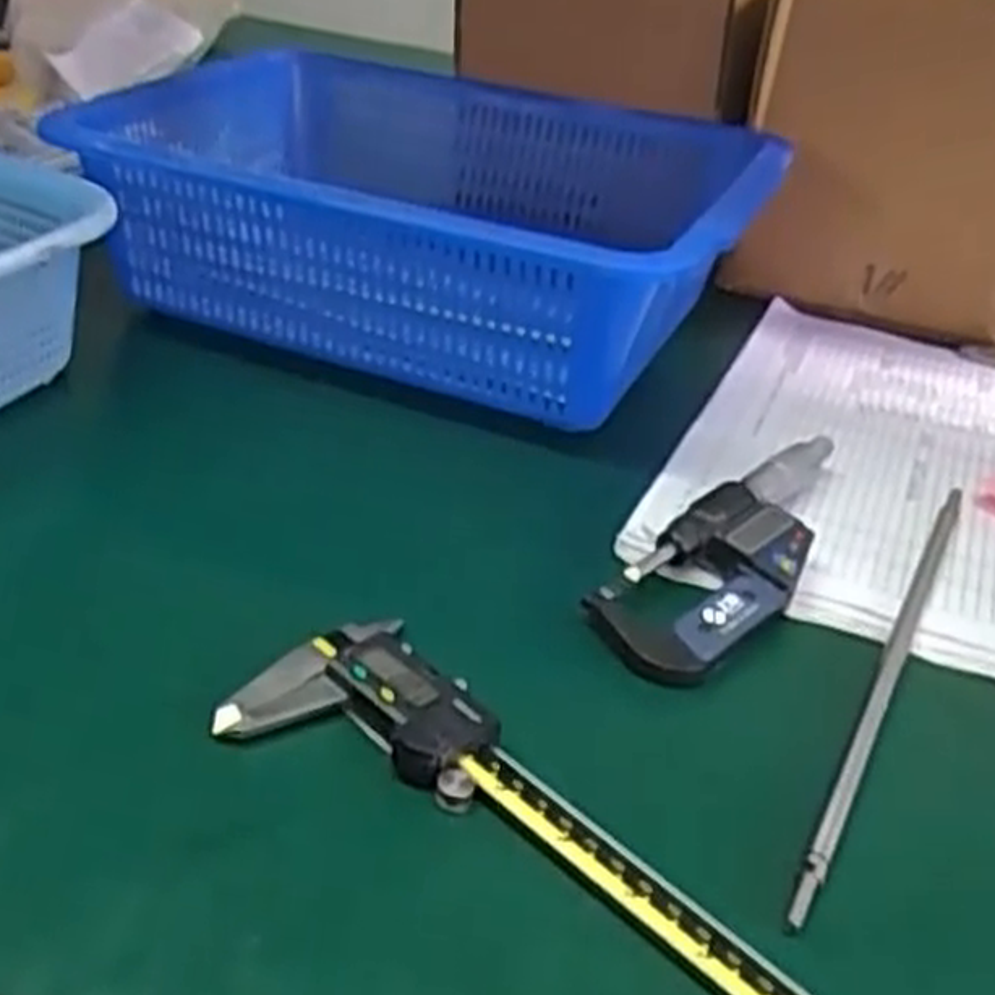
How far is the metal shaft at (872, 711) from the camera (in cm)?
46.6
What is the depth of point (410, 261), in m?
0.647
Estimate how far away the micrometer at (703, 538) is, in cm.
51.6
